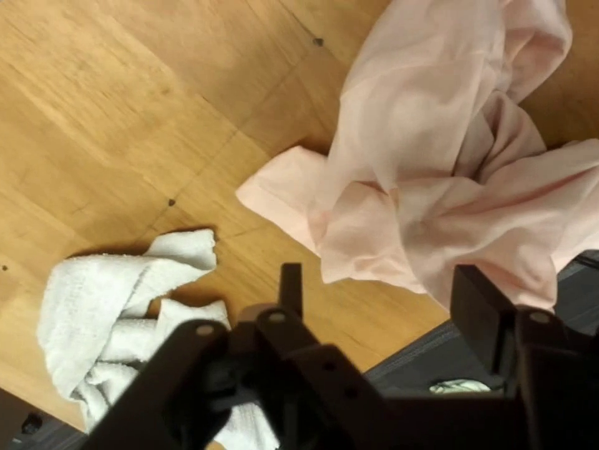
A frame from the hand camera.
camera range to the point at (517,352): 11 centimetres
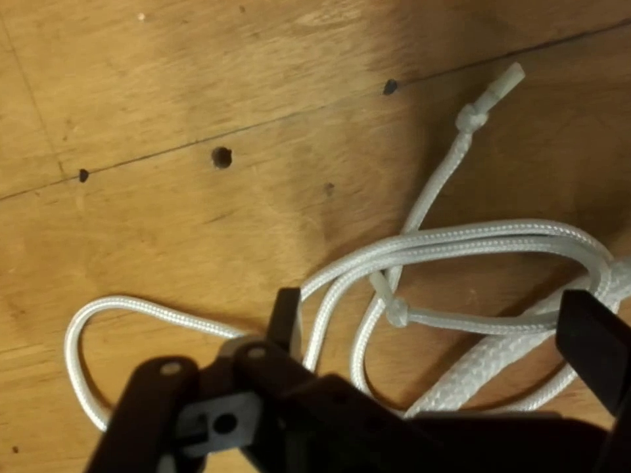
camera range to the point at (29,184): 24 centimetres
